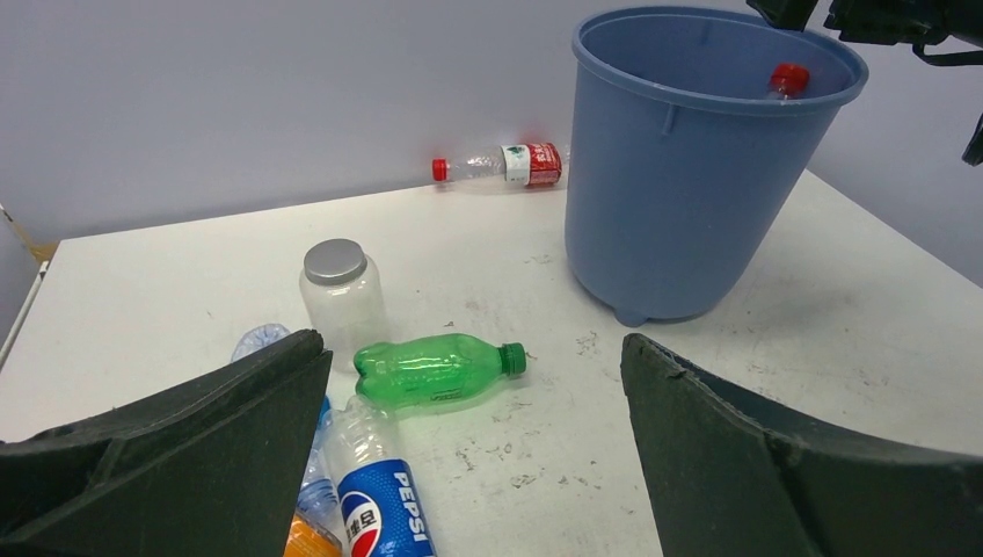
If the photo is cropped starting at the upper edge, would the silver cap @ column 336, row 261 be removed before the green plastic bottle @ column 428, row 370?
yes
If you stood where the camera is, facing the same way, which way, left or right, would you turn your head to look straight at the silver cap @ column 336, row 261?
left
